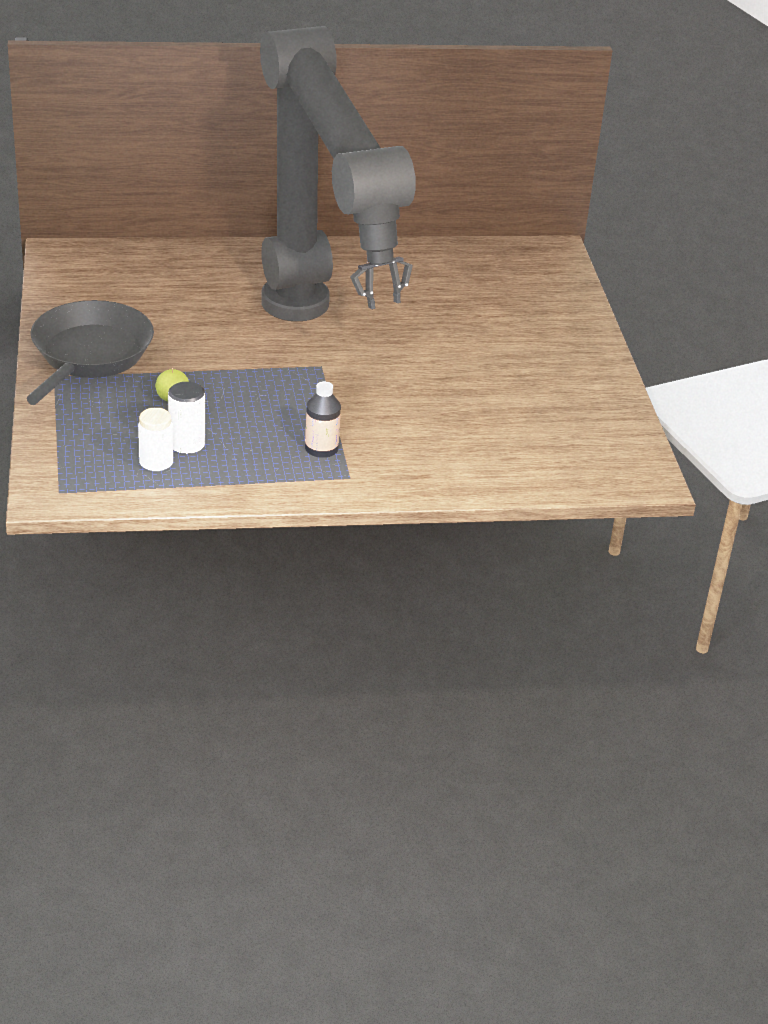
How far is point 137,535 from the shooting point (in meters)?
4.244

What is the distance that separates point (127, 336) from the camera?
354.8cm

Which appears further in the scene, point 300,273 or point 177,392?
point 300,273

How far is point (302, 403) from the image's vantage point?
340.6 cm

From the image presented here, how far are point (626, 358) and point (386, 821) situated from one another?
41.73 inches

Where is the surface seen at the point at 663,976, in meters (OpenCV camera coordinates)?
(0.523, 0.869, 3.307)

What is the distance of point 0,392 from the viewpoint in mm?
4684

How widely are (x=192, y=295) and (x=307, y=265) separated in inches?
10.79

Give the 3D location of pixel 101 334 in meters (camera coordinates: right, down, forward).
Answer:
(-0.567, -0.356, 3.548)

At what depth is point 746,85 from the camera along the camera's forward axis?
6575 mm

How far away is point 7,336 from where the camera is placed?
490.1cm

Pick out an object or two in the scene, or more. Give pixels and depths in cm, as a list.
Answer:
- bottle (323, 422): 322.2 cm
- jar (155, 439): 315.4 cm

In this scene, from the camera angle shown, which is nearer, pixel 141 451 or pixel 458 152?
pixel 141 451

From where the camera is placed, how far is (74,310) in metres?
3.561

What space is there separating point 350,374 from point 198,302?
401mm

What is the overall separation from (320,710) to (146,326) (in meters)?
0.912

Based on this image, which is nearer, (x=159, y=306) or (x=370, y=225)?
(x=370, y=225)

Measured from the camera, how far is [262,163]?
380.5 centimetres
